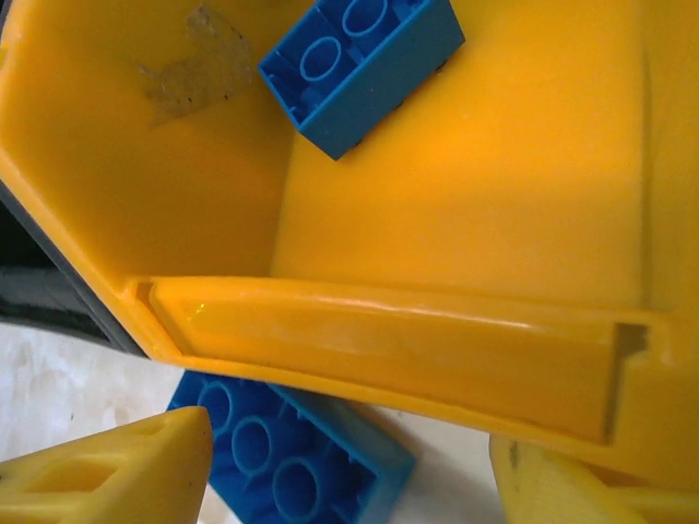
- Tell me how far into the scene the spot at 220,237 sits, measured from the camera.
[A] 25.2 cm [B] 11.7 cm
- B
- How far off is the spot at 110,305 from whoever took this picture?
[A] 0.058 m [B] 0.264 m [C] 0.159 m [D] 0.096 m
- D
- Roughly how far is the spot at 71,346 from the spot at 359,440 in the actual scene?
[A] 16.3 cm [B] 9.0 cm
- A
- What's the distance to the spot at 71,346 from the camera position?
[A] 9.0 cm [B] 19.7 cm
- B
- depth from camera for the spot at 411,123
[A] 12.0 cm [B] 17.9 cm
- A
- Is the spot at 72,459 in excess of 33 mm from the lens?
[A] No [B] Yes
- B
